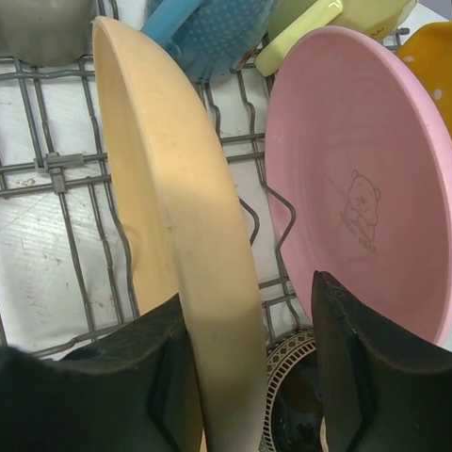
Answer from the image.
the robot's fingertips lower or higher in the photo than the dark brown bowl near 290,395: higher
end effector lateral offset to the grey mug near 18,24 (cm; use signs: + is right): -13.9
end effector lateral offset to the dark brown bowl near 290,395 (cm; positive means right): 1.5
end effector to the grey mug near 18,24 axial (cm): 14.8
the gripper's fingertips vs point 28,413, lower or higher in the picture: higher
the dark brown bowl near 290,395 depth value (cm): 27.8
